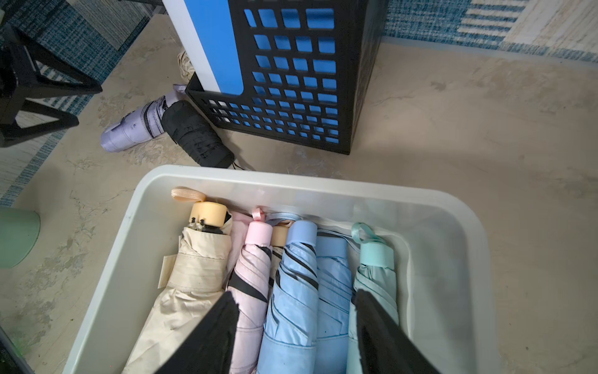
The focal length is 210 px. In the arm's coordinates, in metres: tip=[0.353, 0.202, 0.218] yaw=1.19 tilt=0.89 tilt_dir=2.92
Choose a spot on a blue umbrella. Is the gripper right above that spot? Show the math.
Blue umbrella: pixel (335, 290)
Spot straight below the gripper: (323, 293)
Offset right in the image ≈ 0.012 m
Offset up in the image ≈ 0.003 m
Image right, in the arm's axes = (cos(yaw), sin(yaw)) = (cos(1.19), sin(1.19)) = (0.372, 0.928)
Image up, in the arm's axes = (-sin(yaw), cos(yaw)) = (-0.928, 0.372)
Move = offset right · image right + offset up · image up = 0.012 · (0.372, 0.928) + 0.003 · (-0.928, 0.372) = (0.002, 0.012) m
New position = tip + move = (0.353, 0.202) + (0.002, 0.012) = (0.355, 0.214) m
Distance to move = √(0.002² + 0.012²) = 0.012 m
Lined up (within 0.02 m)? 0.012 < 0.02, so yes
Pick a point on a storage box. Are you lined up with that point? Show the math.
Storage box: pixel (433, 230)
Spot straight below the gripper: (323, 293)
Offset right in the image ≈ 0.100 m
Offset up in the image ≈ 0.047 m
Image right, in the arm's axes = (cos(yaw), sin(yaw)) = (cos(1.19), sin(1.19)) = (0.372, 0.928)
Image up, in the arm's axes = (-sin(yaw), cos(yaw)) = (-0.928, 0.372)
Move = offset right · image right + offset up · image up = 0.100 · (0.372, 0.928) + 0.047 · (-0.928, 0.372) = (-0.006, 0.110) m
New position = tip + move = (0.353, 0.202) + (-0.006, 0.110) = (0.347, 0.312) m
Distance to move = √((-0.006)² + 0.110²) = 0.110 m
Lined up (within 0.02 m)? 0.110 ≥ 0.02, so no
